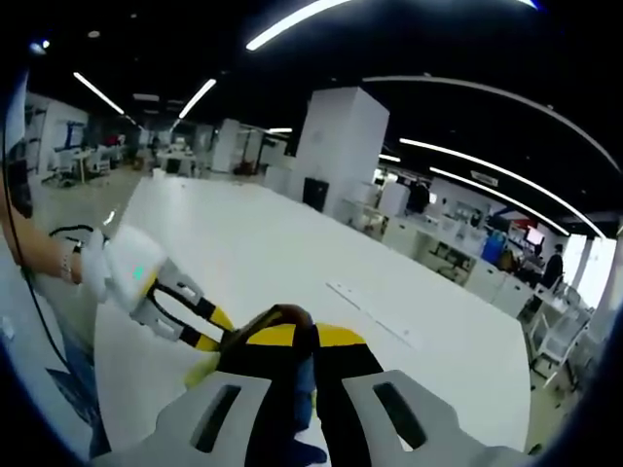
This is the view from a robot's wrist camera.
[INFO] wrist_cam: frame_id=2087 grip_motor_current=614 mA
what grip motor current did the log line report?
The log line reported a grip motor current of 614 mA.
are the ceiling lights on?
Yes, they're lit.
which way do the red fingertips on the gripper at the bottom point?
The fingertips on that gripper are yellow, not red.
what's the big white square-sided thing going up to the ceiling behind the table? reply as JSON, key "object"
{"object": "pillar"}
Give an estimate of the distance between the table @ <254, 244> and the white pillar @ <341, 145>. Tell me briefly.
They're about 260.8cm apart.
